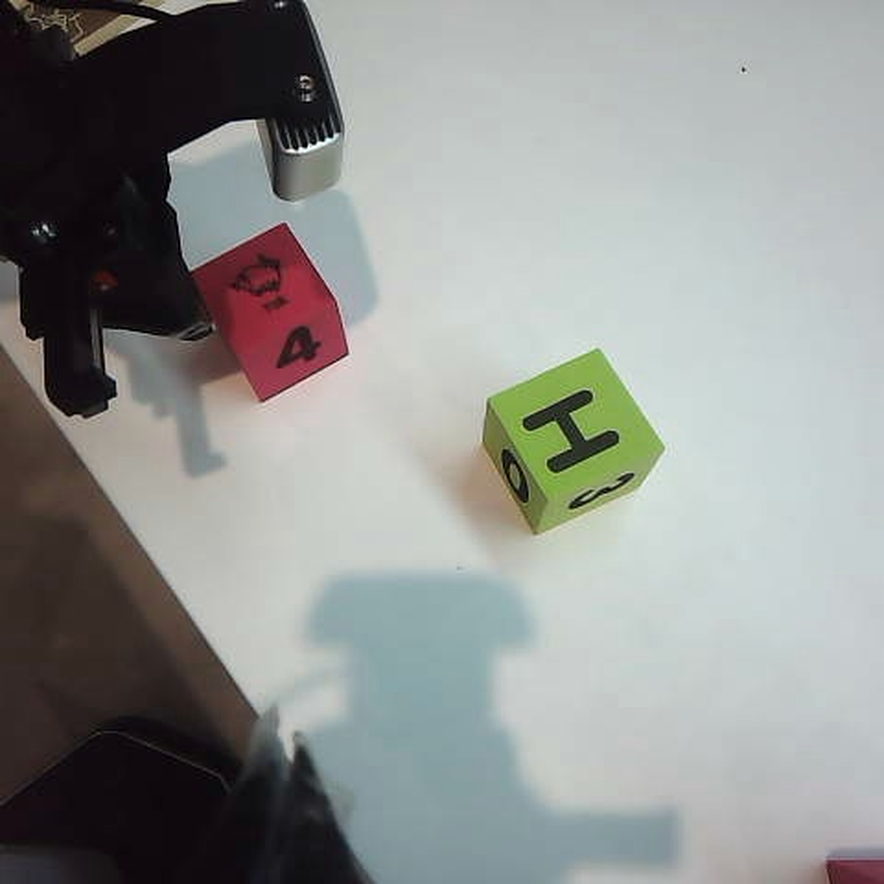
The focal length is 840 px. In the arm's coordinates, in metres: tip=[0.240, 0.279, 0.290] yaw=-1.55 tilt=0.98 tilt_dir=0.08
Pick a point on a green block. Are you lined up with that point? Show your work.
Green block: at (571, 442)
Where the gripper would land if lowered straight down: (399, 807)
Error right in the picture ≈ 0.070 m
Error up in the picture ≈ 0.132 m
Picture right, in the arm's axes = (cos(yaw), sin(yaw)) = (cos(-1.55), sin(-1.55)) = (0.021, -1.000)
Picture up, in the arm's axes = (-sin(yaw), cos(yaw)) = (1.000, 0.021)
Move = error right * picture right + error up * picture up = 0.070 * (0.021, -1.000) + 0.132 * (1.000, 0.021) = (0.133, -0.067) m
Target = tip + move = (0.240, 0.279) + (0.133, -0.067) = (0.373, 0.212) m
Length of the move = sqrt(0.133^2 + (-0.067)^2) = 0.149 m
Lined up (within 0.02 m)? 0.149 >= 0.02, so no
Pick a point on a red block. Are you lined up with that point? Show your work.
Red block: at (269, 302)
Where the gripper would land if lowered straight down: (399, 807)
Error right in the picture ≈ -0.056 m
Error up in the picture ≈ 0.199 m
Picture right, in the arm's axes = (cos(yaw), sin(yaw)) = (cos(-1.55), sin(-1.55)) = (0.021, -1.000)
Picture up, in the arm's axes = (-sin(yaw), cos(yaw)) = (1.000, 0.021)
Move = error right * picture right + error up * picture up = -0.056 * (0.021, -1.000) + 0.199 * (1.000, 0.021) = (0.198, 0.060) m
Target = tip + move = (0.240, 0.279) + (0.198, 0.060) = (0.438, 0.339) m
Length of the move = sqrt(0.198^2 + 0.060^2) = 0.207 m
Lined up (within 0.02 m)? 0.207 >= 0.02, so no
